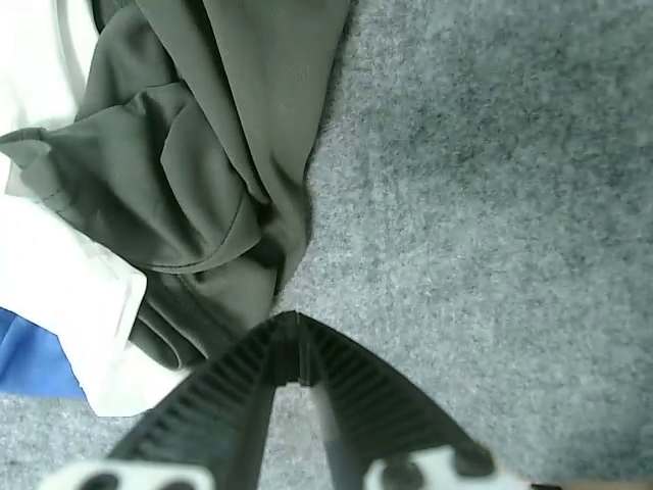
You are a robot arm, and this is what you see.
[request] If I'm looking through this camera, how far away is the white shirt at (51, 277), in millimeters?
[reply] 178 mm
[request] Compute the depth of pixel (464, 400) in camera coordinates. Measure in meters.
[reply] 0.216 m
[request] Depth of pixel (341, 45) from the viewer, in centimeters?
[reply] 19.6 cm
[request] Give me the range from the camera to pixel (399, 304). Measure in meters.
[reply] 0.215 m
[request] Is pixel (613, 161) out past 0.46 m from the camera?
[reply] no
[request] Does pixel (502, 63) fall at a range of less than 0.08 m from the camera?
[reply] no
